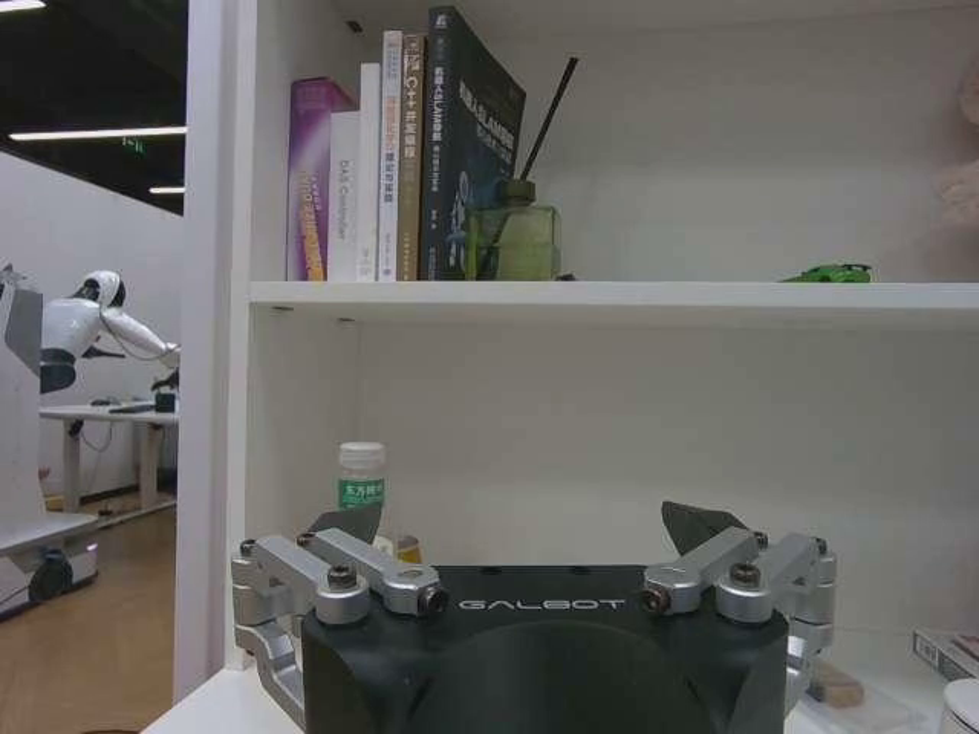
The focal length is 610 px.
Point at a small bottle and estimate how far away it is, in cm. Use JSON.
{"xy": [511, 240], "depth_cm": 59.5}
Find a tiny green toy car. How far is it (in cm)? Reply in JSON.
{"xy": [848, 271], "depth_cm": 47.9}
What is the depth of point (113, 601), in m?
2.441
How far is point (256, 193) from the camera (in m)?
0.529
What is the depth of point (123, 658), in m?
1.983
